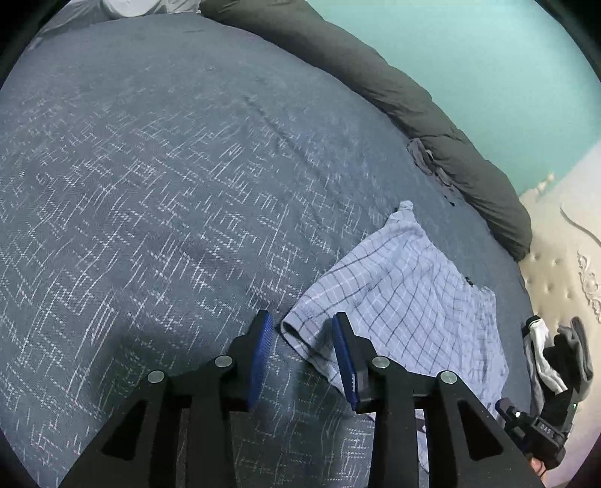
Is there a small dark garment in view? Yes or no? Answer: Yes.
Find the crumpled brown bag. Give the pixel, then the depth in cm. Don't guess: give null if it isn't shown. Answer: null
How far away from the viewer does the dark blue patterned bed cover at [150, 188] sit (cm)? A rough figure will do. Don't guess: give null if it isn't shown. Answer: 11 centimeters.
Give the depth of the rolled dark grey duvet at [413, 101] relative to the camera. Give it in cm. A rough figure will do. Don't guess: give null if it isn't shown. Answer: 58 centimeters.
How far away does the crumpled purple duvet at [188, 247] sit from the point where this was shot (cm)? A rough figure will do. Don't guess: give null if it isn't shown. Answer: null
Compared with the point at [175, 85], is the point at [475, 184] closer to the camera? Yes or no? Answer: No.
